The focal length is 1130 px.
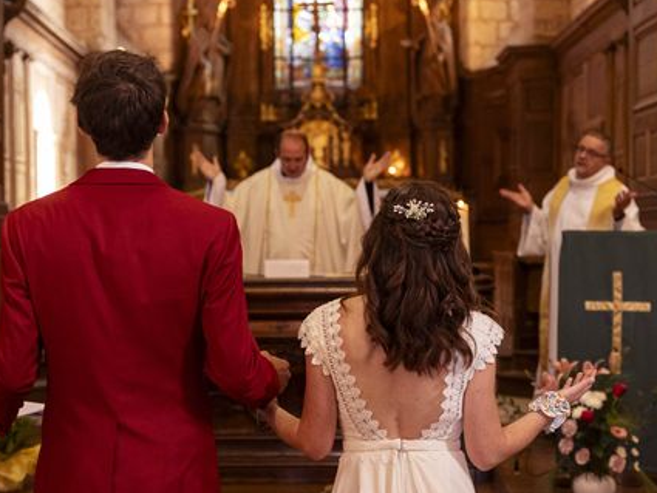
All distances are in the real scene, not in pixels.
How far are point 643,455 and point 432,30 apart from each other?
39.5 ft

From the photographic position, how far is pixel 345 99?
60.1ft

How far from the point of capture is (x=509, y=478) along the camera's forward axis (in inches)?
213

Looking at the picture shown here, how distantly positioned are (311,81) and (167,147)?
2.85m

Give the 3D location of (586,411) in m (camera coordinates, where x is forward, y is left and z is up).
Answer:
(4.80, -1.09, -0.70)

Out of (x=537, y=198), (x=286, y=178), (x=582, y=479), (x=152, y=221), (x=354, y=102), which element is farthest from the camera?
(x=354, y=102)

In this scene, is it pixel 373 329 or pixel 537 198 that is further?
pixel 537 198

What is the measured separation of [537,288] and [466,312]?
6902 mm

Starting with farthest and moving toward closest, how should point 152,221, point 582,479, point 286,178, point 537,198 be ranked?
point 537,198, point 286,178, point 582,479, point 152,221

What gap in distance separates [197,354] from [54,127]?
10.5 m

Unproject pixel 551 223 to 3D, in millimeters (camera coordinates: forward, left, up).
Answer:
(6939, -1356, 140)

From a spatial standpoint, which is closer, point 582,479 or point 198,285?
point 198,285

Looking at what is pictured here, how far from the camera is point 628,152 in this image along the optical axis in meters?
8.81

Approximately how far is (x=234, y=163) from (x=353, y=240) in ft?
34.8

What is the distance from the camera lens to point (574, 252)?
5303mm

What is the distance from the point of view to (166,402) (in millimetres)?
2321

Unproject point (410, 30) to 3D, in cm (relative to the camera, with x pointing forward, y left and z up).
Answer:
(1833, -132, 348)

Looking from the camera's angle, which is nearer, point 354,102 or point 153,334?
point 153,334

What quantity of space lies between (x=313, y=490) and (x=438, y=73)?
11.9 meters

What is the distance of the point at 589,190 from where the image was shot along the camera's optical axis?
665 cm

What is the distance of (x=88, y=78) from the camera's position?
2.24m

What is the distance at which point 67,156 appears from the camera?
13056 millimetres

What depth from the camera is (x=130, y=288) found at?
7.50ft
